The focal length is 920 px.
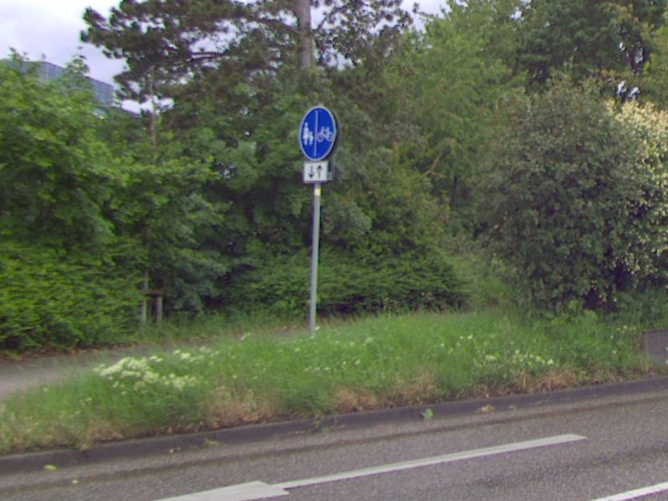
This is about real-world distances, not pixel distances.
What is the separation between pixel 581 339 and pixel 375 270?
31.1ft

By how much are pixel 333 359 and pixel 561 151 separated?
449cm

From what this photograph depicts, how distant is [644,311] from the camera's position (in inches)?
480

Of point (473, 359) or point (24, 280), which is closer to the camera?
point (473, 359)

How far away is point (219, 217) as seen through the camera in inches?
722

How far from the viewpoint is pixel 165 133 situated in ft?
65.2

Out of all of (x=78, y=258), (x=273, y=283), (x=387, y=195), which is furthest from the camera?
(x=387, y=195)

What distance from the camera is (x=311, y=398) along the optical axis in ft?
28.5

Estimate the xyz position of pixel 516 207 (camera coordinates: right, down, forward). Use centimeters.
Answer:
(246, -56, 1220)

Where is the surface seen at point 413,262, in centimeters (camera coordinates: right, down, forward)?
(182, 27, 2055)

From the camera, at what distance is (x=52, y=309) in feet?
46.1

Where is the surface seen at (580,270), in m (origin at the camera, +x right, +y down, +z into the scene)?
(3.30, 0.26, 11.96)

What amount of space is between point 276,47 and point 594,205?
11419 millimetres

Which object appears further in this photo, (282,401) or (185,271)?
(185,271)

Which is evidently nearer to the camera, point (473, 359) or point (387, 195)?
point (473, 359)

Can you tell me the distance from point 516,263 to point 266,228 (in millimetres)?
8200

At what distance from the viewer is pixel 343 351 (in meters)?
9.58

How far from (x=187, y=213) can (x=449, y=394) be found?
31.7ft

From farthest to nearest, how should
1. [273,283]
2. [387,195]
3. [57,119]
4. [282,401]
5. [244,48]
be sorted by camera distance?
[244,48], [387,195], [273,283], [57,119], [282,401]

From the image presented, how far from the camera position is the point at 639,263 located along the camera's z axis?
1214cm

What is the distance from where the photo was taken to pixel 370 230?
2013cm

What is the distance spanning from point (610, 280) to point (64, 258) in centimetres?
807

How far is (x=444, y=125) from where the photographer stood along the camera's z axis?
29174 mm
